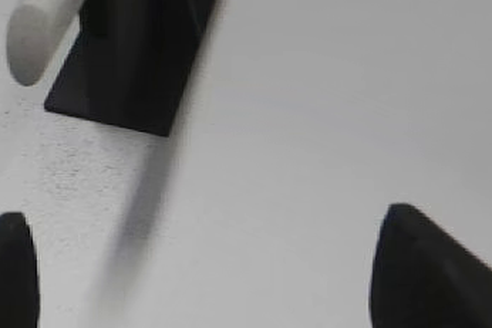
To center on the black holder at 147,10, the arm must translate left.
The approach-axis offset between the TCP and the black holder at 147,10 is 29.4 cm.
